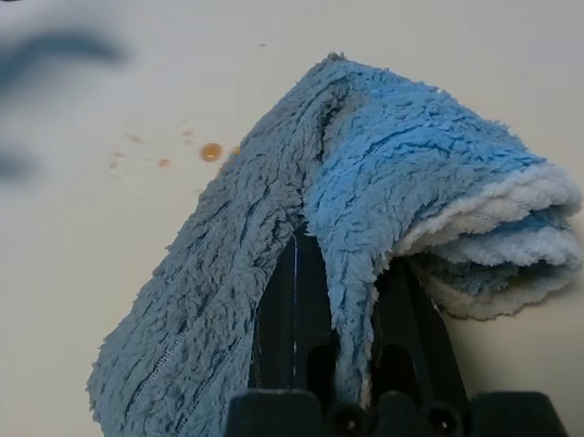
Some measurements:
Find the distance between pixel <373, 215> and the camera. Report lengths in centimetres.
9.5 centimetres
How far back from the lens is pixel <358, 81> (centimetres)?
12.2 centimetres
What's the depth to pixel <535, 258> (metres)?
0.101 metres
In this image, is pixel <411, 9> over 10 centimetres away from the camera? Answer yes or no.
yes
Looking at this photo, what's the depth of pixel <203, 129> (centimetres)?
19.2 centimetres
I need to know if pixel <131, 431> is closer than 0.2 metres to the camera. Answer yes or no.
yes
